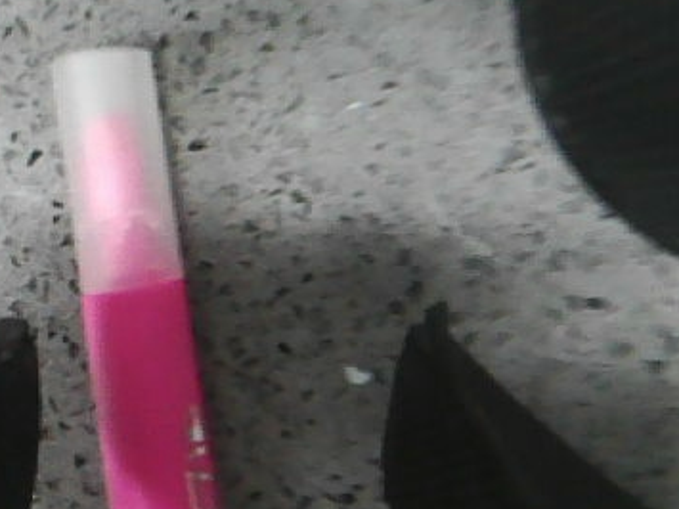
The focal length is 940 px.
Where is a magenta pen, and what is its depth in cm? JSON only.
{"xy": [148, 391], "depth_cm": 12.9}
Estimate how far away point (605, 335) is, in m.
0.142
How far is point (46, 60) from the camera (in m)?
0.148
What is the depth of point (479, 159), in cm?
14.5
